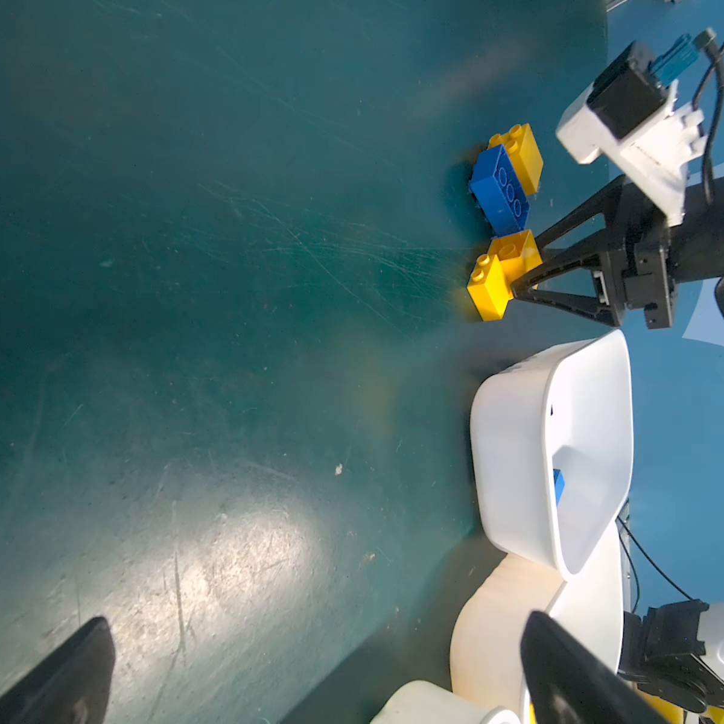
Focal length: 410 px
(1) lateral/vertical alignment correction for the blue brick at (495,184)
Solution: right: 13.7cm / up: 8.2cm
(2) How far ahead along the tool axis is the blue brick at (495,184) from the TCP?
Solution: approx. 27.2cm
